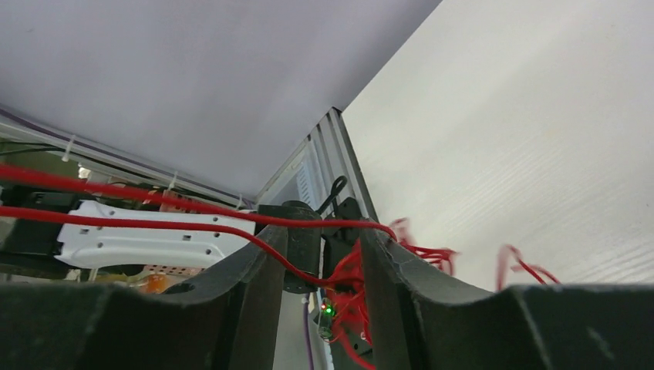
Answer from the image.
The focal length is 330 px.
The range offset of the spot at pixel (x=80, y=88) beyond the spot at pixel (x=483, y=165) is 18 cm.
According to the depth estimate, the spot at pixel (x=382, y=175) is 45 cm from the camera.
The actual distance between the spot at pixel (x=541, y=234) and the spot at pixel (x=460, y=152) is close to 12 cm.
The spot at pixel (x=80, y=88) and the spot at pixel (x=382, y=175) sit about 49 cm from each other.
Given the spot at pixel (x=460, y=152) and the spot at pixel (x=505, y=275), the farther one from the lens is the spot at pixel (x=460, y=152).
